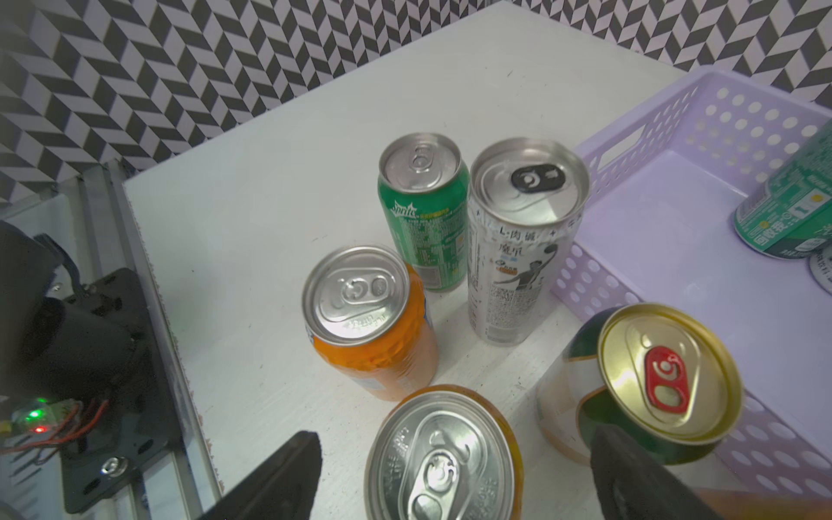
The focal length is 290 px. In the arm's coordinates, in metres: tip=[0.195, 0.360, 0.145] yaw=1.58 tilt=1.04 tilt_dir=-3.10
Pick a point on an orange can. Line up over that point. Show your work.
Orange can: at (443, 453)
Spot straight below the gripper: (452, 444)
Offset right in the image ≈ -0.004 m
Offset up in the image ≈ -0.003 m
Image right, in the arm's axes = (cos(yaw), sin(yaw)) = (cos(1.58), sin(1.58)) = (-0.009, 1.000)
Image up, in the arm's axes = (-sin(yaw), cos(yaw)) = (-1.000, -0.009)
Move = offset right * image right + offset up * image up = -0.004 * (-0.009, 1.000) + (-0.003) * (-1.000, -0.009) = (0.003, -0.004) m
Target = tip + move = (0.195, 0.360) + (0.003, -0.004) = (0.198, 0.356) m
Distance to move = sqrt(0.003^2 + (-0.004)^2) = 0.005 m
Already lined up (within 0.02 m)? 0.005 < 0.02, so yes
